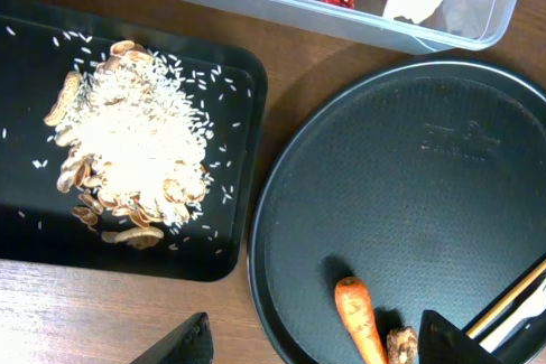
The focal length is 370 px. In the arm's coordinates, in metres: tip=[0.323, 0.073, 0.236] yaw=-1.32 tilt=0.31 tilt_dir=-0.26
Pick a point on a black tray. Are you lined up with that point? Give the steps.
Black tray: pixel (431, 188)
Where the gripper would land: (275, 191)
Error right in the image: about 0.151 m
Error up in the image: about 0.000 m
Image right, in the arm's axes = (cos(yaw), sin(yaw)) = (cos(-1.32), sin(-1.32)) = (0.248, -0.969)
Image up, in the arm's axes = (-sin(yaw), cos(yaw)) = (0.969, 0.248)
Move = error right * image right + error up * image up = 0.151 * (0.248, -0.969) + 0.000 * (0.969, 0.248) = (0.037, -0.146) m
New position = tip + move = (0.323, 0.073) + (0.037, -0.146) = (0.360, -0.073) m
Distance to move = sqrt(0.037^2 + (-0.146)^2) = 0.151 m
Lined up (within 0.02 m)? 0.151 >= 0.02, so no
